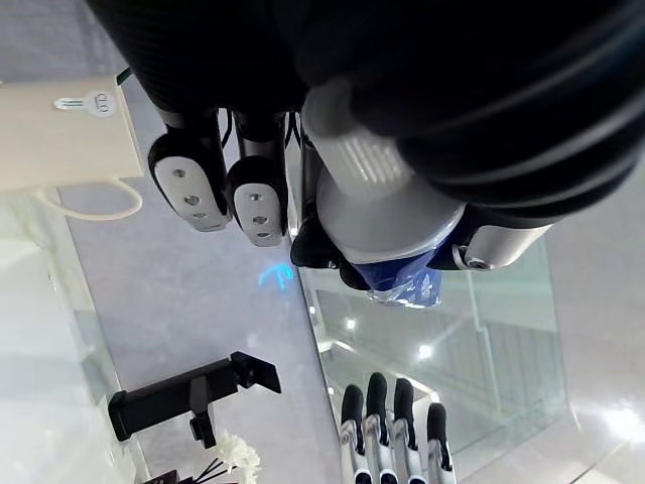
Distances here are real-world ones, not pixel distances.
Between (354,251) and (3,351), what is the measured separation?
37.2cm

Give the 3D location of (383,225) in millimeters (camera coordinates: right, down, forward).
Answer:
(14, -7, 80)

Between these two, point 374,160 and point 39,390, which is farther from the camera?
point 39,390

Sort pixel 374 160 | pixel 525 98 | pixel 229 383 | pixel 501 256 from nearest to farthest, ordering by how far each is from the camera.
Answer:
pixel 525 98
pixel 374 160
pixel 501 256
pixel 229 383

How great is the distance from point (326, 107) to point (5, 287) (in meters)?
0.379

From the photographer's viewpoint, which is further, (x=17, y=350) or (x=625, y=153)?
(x=17, y=350)

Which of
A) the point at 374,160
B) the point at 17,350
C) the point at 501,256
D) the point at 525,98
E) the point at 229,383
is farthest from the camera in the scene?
the point at 229,383

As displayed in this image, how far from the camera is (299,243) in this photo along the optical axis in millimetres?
117

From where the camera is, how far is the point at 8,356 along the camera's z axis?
0.909ft

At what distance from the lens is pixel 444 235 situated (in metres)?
0.077

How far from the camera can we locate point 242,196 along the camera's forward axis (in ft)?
0.324

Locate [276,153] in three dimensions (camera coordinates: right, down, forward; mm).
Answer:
(-18, -33, 103)

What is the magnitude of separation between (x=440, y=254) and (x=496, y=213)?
0.039 meters

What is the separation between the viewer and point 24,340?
11.28 inches

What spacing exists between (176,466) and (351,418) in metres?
0.457

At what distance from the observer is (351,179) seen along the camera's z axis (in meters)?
0.074

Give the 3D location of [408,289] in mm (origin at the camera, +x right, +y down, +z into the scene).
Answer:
(30, 15, 117)

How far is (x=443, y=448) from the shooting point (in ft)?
0.640

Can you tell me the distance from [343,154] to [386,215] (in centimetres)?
2.0

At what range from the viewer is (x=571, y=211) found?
0.057 m

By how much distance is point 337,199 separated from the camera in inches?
3.38

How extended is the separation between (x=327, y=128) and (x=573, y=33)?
1.63 inches

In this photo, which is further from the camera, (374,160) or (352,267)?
(352,267)
